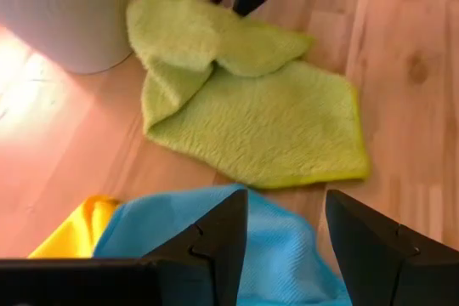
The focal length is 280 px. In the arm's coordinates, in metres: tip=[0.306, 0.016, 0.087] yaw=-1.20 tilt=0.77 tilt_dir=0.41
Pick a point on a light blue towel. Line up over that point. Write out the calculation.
Light blue towel: pixel (287, 276)
Where the gripper would land: (286, 234)
Error right in the picture: about 0.000 m
Error up in the picture: about -0.026 m
Picture right, in the arm's axes = (cos(yaw), sin(yaw)) = (cos(-1.20), sin(-1.20)) = (0.362, -0.932)
Picture up, in the arm's axes = (-sin(yaw), cos(yaw)) = (0.932, 0.362)
Move = error right * picture right + error up * picture up = 0.000 * (0.362, -0.932) + (-0.026) * (0.932, 0.362) = (-0.024, -0.009) m
New position = tip + move = (0.306, 0.016) + (-0.024, -0.009) = (0.282, 0.007) m
Distance to move = sqrt((-0.024)^2 + (-0.009)^2) = 0.026 m
Lined up before the move (within 0.02 m)? 0.026 >= 0.02, so no
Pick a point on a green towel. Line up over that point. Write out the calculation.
Green towel: pixel (248, 110)
Where the gripper would land: (286, 234)
Error right in the picture: about -0.029 m
Error up in the picture: about 0.107 m
Picture right, in the arm's axes = (cos(yaw), sin(yaw)) = (cos(-1.20), sin(-1.20)) = (0.362, -0.932)
Picture up, in the arm's axes = (-sin(yaw), cos(yaw)) = (0.932, 0.362)
Move = error right * picture right + error up * picture up = -0.029 * (0.362, -0.932) + 0.107 * (0.932, 0.362) = (0.089, 0.066) m
New position = tip + move = (0.306, 0.016) + (0.089, 0.066) = (0.395, 0.082) m
Distance to move = sqrt(0.089^2 + 0.066^2) = 0.111 m
Lined up before the move (within 0.02 m)? 0.111 >= 0.02, so no
